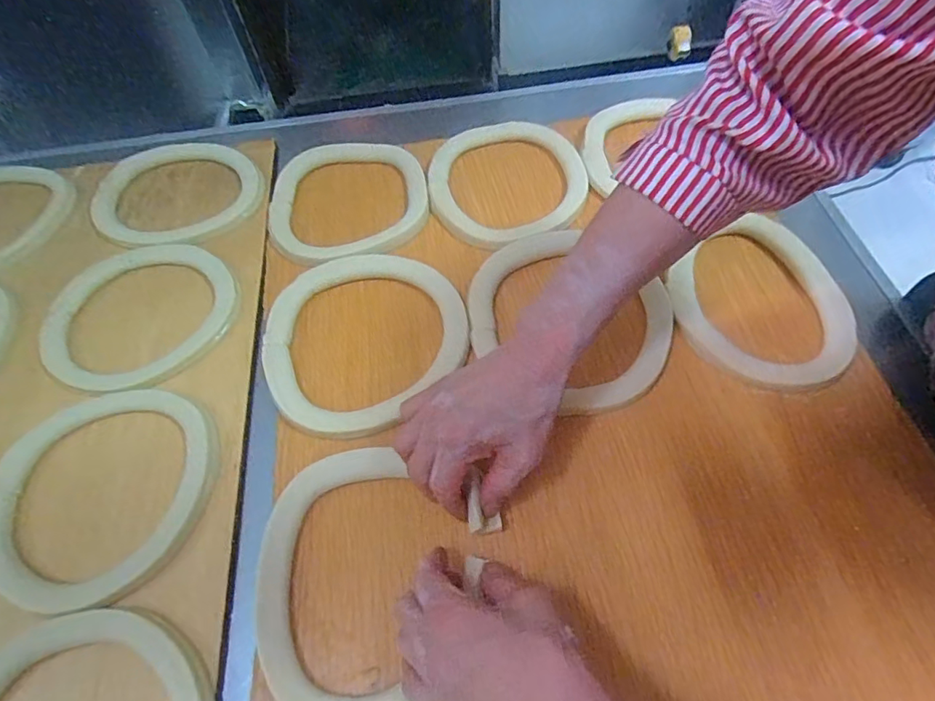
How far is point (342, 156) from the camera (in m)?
0.549
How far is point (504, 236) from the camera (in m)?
0.551
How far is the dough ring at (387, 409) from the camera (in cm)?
46.3
